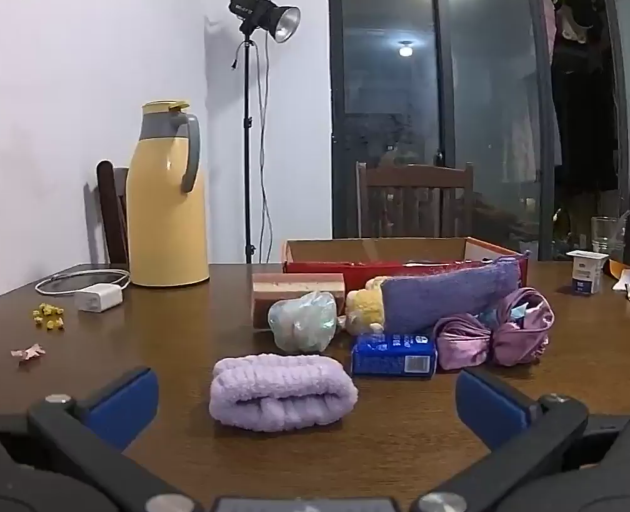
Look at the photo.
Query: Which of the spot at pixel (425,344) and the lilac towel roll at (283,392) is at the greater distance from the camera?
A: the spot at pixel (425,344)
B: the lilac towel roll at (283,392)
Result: A
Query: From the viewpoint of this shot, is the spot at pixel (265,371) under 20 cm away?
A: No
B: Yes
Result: A
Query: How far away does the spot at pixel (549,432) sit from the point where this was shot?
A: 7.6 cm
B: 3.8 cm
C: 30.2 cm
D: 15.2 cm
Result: A
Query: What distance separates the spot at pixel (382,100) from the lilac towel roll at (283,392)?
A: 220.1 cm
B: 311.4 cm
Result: A
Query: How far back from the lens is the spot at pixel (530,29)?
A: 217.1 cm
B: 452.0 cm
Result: A
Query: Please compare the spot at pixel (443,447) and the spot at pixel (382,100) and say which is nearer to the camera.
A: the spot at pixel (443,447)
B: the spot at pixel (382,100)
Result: A
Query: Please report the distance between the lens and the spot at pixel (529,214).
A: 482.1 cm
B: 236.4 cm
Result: B
